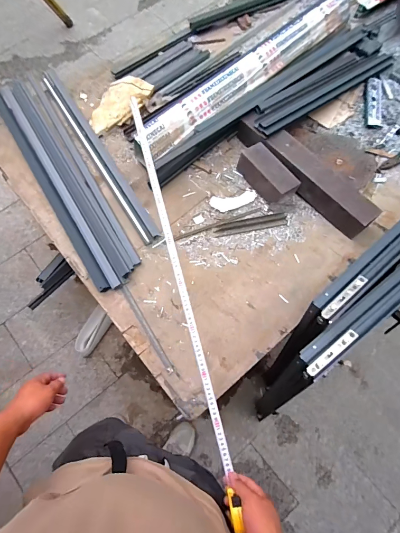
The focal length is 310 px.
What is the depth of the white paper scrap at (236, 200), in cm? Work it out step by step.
Edges: (209, 204), (257, 196)
True size ≈ 15.8 cm
Apparent size = √((257 − 209)² + (204 − 196)²) = 49 px
Depth = focal length × true size / apparent size = 310 × 15.8 / 49 = 100.0 cm
